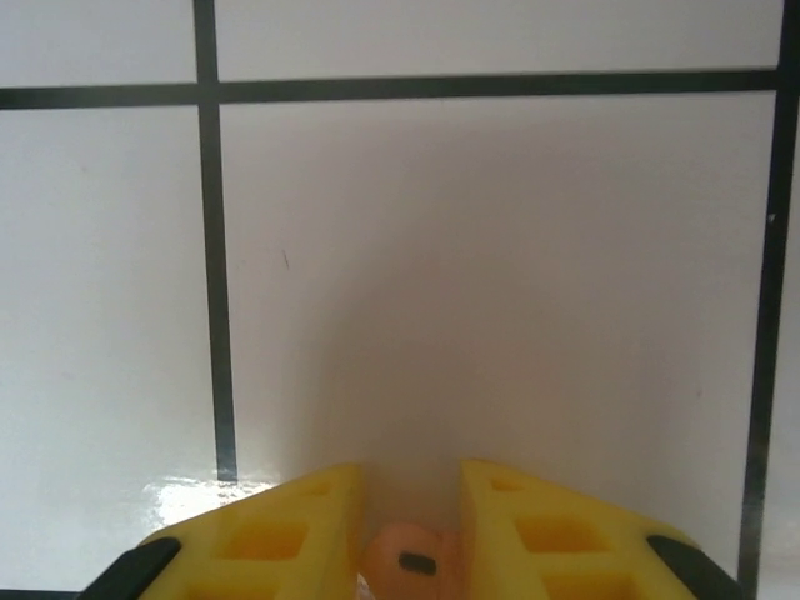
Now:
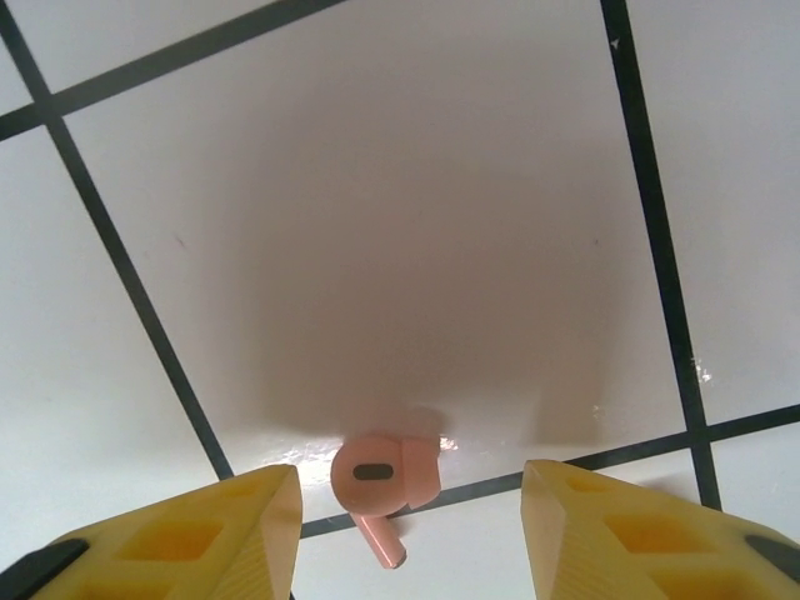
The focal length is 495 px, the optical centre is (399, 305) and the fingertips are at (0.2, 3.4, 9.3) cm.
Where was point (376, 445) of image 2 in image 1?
[419, 535]
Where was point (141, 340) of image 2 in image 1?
[201, 345]
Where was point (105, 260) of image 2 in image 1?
[199, 254]
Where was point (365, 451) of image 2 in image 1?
[409, 539]
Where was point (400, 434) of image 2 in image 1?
[441, 528]
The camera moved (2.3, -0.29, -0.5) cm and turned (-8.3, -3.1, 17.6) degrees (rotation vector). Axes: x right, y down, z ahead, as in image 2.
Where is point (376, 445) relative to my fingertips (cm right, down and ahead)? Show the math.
Match in image 1: (419, 535)
Lens distortion: small
With the camera's turn undone = (419, 535) rotated by (8.3, 3.1, -17.6) degrees = (499, 435)
Shift in x = 499 - 376 = 123 px
Pixels from centre = 499 - 399 = 100 px
Depth = (focal length * move right - pixels from centre * move ahead) / shift = (495 * 2.3 - 100 * (-0.5)) / 123 = (1138.5 - (-50)) / 123 = 1188.5 / 123 = 9.7 cm
Right of the camera = (x - centre x) * depth / focal length = (376 - 399) * 9.7 / 495 = -0.5 cm
Down from the camera = (y - centre y) * depth / focal length = (445 - 305) * 9.7 / 495 = 2.7 cm
From the fingertips = (right, down, depth) - fingertips = (-0.5, 2.7, 9.7) - (0.2, 3.4, 9.3) = (-0.7, -0.7, 0.4) cm
Is that point where the fingertips would close? maybe
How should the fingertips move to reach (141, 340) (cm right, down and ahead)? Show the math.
Match in image 1: (201, 345)
Lens distortion: small
With the camera's turn undone = (201, 345) rotated by (8.3, 3.1, -17.6) degrees = (243, 327)
Shift in x = 243 - 141 = 102 px
Pixels from centre = 243 - 399 = -156 px
Depth = (focal length * move right - pixels from centre * move ahead) / shift = (495 * 2.3 - (-156) * (-0.5)) / 102 = (1138.5 - 78) / 102 = 1060.5 / 102 = 10.4 cm
Right of the camera = (x - centre x) * depth / focal length = (141 - 399) * 10.4 / 495 = -5.4 cm
Down from the camera = (y - centre y) * depth / focal length = (340 - 305) * 10.4 / 495 = 0.7 cm
From the fingertips = (right, down, depth) - fingertips = (-5.4, 0.7, 10.4) - (0.2, 3.4, 9.3) = (-5.6, -2.7, 1.1) cm
Is that point where the fingertips would close? no
